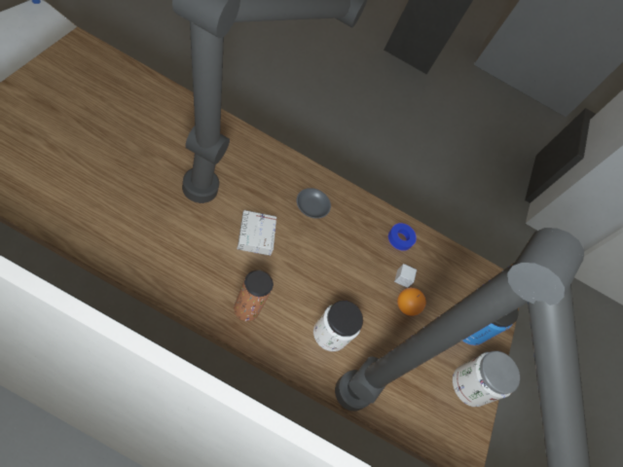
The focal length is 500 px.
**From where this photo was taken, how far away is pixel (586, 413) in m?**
2.093

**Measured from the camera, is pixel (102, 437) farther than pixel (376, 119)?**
nope

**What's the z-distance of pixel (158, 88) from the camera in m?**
1.231

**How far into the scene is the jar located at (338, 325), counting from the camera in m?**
0.943

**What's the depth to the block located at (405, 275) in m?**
1.121

